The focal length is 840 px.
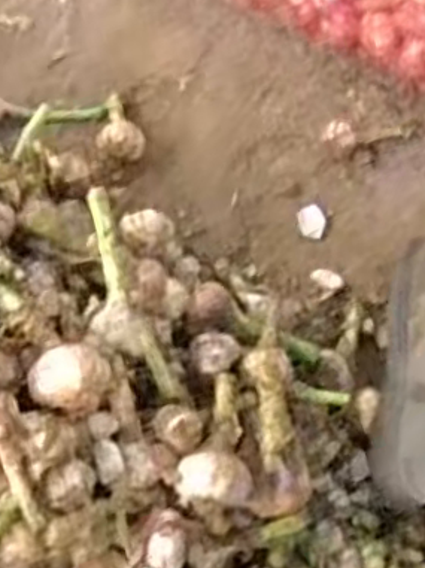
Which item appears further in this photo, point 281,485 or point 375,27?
point 375,27

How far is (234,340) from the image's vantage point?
0.816 meters

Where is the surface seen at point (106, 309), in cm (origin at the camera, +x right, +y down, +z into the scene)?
(-9.1, 2.2, 74.0)

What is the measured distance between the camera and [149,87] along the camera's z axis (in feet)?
3.677

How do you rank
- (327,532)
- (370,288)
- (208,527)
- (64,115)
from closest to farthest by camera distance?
(208,527), (327,532), (370,288), (64,115)

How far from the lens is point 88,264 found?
814 mm

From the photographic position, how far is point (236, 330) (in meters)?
0.831

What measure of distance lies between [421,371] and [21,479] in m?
0.377

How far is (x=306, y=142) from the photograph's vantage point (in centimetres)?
105.6

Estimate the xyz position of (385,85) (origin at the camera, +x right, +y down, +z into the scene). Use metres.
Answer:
(0.233, -0.268, 1.120)

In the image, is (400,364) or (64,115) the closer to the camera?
(400,364)

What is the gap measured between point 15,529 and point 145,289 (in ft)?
0.748

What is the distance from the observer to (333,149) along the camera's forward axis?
3.415 ft

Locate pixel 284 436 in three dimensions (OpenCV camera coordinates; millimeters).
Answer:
(61, 129, 718)

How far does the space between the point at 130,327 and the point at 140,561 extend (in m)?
0.192

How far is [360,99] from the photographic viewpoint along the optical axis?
1088 millimetres

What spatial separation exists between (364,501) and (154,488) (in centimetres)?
23.0

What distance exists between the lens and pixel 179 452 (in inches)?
28.43

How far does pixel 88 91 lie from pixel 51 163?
6.54 inches

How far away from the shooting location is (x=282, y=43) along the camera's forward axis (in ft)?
3.803

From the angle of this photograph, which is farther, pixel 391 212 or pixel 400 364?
pixel 391 212

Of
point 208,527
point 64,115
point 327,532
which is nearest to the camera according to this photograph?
point 208,527

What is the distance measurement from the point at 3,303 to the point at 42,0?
64.5 cm
